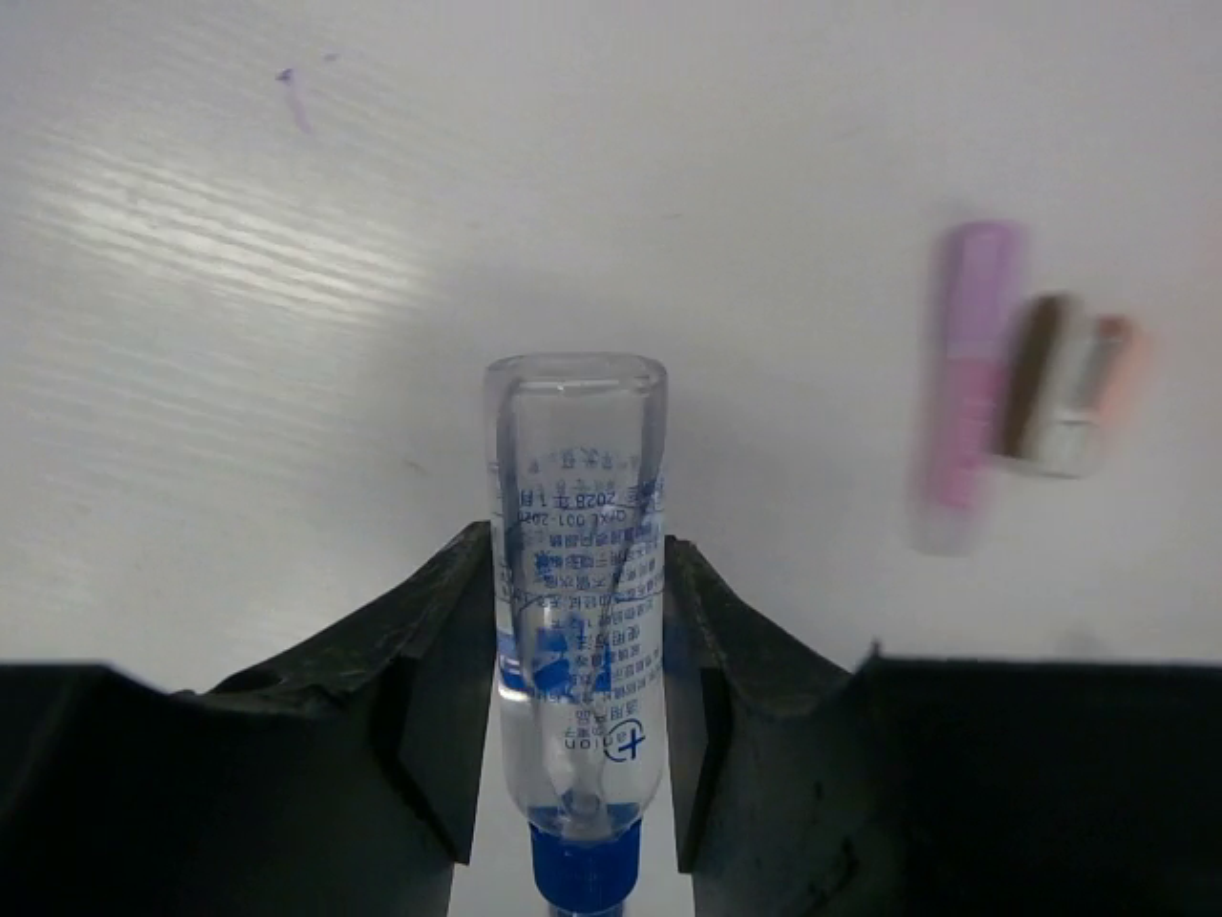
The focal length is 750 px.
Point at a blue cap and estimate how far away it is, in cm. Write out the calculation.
Pixel: (579, 877)
Endpoints: (532, 870), (637, 866)
Size in pixels = sqrt((637 - 532)^2 + (870 - 866)^2) = 105 px
Physical size ≈ 2.1 cm
Depth = focal length * physical size / size in pixels = 750 * 2.1 / 105 = 15.0 cm
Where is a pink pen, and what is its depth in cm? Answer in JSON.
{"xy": [982, 249], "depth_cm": 24.7}
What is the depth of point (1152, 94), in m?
0.27
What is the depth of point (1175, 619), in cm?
31.8
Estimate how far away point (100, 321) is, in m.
0.21
